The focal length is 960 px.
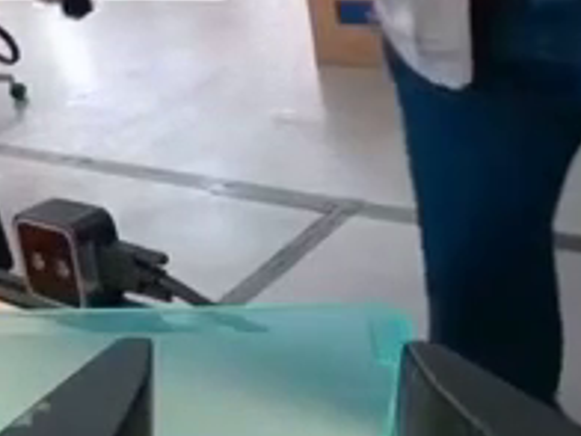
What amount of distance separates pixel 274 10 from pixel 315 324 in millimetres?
4292

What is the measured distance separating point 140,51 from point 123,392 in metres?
4.304

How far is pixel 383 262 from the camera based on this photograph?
2285 millimetres

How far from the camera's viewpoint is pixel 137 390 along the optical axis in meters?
0.089

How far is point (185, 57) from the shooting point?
13.308 ft

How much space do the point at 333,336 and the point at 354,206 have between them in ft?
7.351

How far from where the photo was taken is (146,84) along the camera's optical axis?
3812mm

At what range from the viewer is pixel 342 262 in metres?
2.316

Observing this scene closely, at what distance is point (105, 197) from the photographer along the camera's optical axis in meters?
2.898

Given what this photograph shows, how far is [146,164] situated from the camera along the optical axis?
3.063 m

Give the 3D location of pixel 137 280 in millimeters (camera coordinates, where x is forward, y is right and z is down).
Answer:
(439, -71, 29)

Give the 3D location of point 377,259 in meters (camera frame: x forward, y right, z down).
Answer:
(2.305, 0.200, 0.098)

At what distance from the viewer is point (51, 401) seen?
0.085 meters

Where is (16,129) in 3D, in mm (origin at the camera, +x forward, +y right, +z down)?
(3596, -1054, -340)

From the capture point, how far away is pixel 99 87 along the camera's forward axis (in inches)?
152.84

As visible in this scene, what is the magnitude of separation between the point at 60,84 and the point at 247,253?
1.933 meters

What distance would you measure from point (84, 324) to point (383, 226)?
6.915 feet
